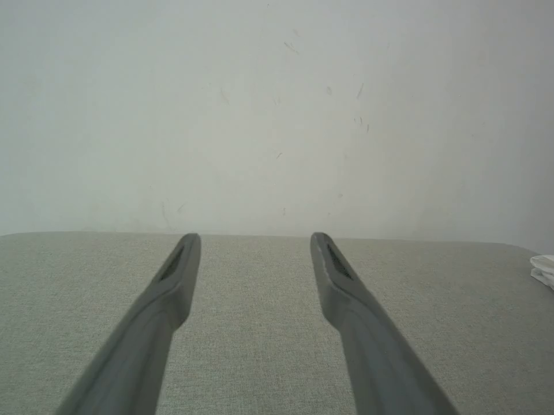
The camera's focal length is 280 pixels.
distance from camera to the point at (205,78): 50cm
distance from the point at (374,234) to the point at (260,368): 53cm
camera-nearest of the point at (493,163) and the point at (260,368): the point at (260,368)
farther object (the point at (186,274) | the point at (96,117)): the point at (96,117)
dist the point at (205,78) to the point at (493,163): 69cm
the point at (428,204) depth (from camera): 70cm
